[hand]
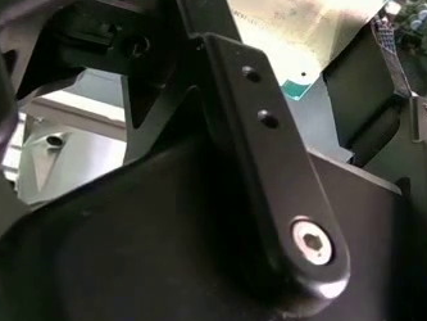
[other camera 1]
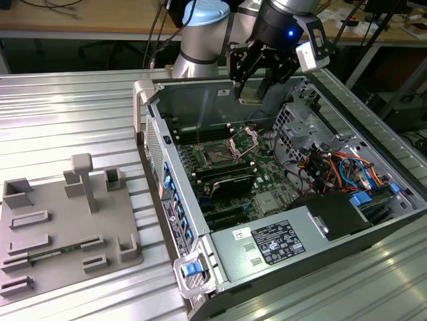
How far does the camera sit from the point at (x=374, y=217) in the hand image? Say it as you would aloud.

nine centimetres

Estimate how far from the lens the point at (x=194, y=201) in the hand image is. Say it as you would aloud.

eight centimetres

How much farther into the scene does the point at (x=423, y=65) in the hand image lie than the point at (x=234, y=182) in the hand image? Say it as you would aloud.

twenty-seven centimetres

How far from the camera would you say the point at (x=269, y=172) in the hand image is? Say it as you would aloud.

eight centimetres

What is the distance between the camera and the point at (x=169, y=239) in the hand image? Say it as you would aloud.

seven centimetres

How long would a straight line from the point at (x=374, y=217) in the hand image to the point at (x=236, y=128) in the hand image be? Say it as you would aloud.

three centimetres

